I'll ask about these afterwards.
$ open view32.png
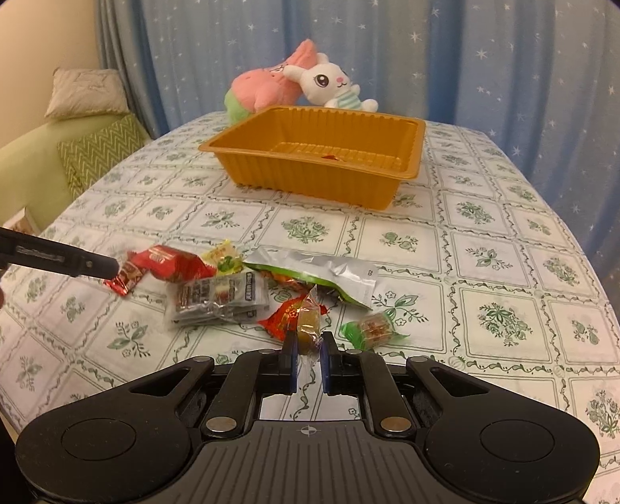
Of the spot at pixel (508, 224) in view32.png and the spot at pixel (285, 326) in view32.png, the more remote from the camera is the spot at pixel (508, 224) in view32.png.
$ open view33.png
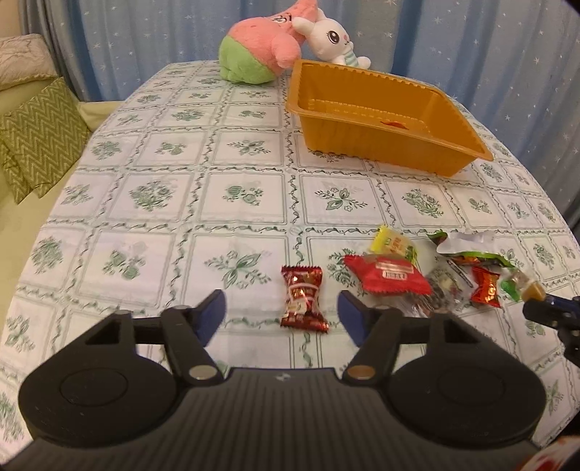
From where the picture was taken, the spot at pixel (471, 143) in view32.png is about 21.1 inches away.
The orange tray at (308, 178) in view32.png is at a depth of 13.2 inches.
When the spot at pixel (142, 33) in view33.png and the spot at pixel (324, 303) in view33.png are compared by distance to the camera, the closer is the spot at pixel (324, 303) in view33.png.
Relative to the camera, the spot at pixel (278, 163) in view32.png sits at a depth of 13.0 inches.
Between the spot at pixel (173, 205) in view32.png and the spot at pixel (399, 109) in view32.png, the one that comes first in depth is the spot at pixel (173, 205) in view32.png.
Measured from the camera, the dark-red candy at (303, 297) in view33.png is 7.2 inches away.
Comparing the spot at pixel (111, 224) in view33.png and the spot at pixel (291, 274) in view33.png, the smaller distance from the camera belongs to the spot at pixel (291, 274) in view33.png.
